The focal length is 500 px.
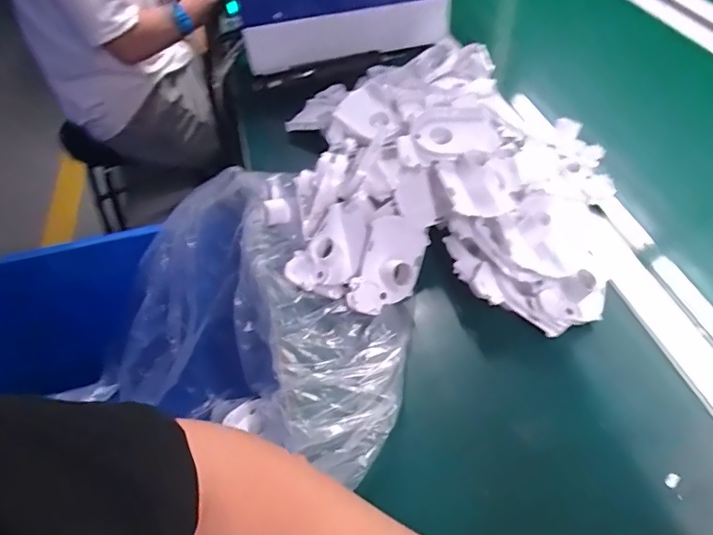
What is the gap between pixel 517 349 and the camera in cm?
46.7

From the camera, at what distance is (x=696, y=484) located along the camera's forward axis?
37.5cm

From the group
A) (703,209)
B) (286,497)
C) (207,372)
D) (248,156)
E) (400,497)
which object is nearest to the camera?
(286,497)

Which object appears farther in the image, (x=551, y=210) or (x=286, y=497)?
(x=551, y=210)

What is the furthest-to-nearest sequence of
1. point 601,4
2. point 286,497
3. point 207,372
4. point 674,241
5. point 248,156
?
point 674,241 > point 601,4 > point 207,372 > point 248,156 > point 286,497

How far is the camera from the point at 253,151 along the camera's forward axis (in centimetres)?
75.9

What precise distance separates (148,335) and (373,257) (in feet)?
1.585

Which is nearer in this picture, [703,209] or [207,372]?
[207,372]

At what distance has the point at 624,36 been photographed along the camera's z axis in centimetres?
124.8

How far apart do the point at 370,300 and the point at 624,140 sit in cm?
125.2

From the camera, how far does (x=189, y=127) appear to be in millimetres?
1149

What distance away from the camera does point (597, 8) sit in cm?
123.3

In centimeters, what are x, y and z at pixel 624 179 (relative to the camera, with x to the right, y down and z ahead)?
(81.7, -26.6, 148.7)

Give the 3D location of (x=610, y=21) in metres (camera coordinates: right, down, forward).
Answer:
(0.644, -0.621, 1.239)

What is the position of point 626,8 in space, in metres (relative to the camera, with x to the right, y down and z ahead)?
(0.656, -0.629, 1.186)

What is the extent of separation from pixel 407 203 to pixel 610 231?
9.14 inches

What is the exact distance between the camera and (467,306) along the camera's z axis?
50.3cm

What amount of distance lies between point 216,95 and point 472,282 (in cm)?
65.4

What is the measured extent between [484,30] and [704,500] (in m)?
1.370

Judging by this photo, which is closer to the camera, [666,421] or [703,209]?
[666,421]

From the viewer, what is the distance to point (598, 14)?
49.09 inches

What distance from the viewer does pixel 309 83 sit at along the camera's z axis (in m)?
0.771

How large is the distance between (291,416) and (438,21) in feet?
2.137
